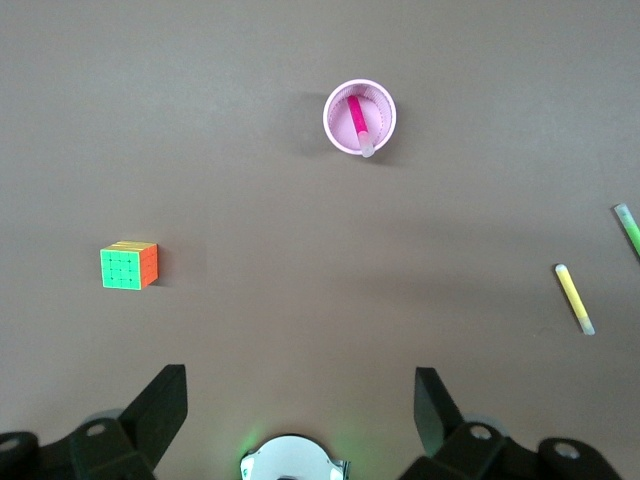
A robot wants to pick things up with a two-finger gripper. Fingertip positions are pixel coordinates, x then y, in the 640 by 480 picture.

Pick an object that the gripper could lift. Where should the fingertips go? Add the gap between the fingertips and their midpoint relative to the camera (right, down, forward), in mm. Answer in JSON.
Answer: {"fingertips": [[134, 237], [142, 289]], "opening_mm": 86, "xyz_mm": [-292, 31, 611]}

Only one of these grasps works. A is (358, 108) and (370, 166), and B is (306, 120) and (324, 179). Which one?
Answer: A

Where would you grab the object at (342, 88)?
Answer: [[330, 90], [397, 107]]

